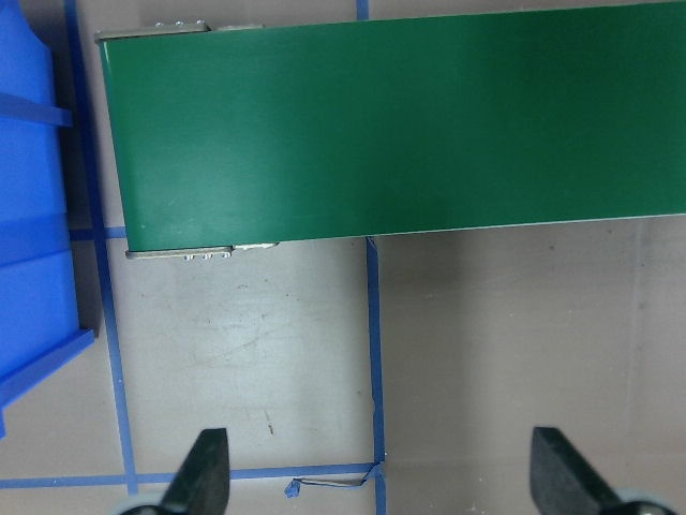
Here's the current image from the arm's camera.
- How far does the arm still need to advance before the fingertips are even with the blue bin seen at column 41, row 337?
- 8.6 in
- I'm aiming for the blue bin: left or right from here?
- left
